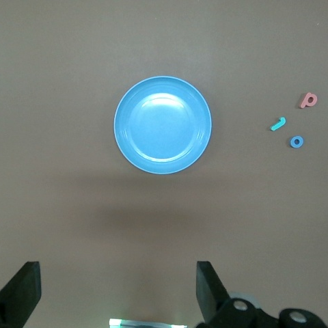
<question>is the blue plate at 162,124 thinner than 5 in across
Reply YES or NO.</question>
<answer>NO</answer>
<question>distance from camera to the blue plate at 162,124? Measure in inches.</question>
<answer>22 in</answer>
